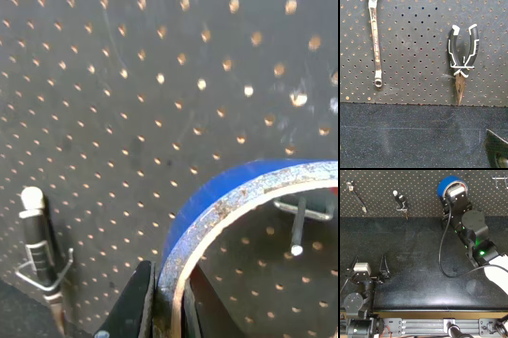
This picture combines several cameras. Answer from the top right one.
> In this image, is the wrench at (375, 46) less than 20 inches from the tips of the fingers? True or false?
True.
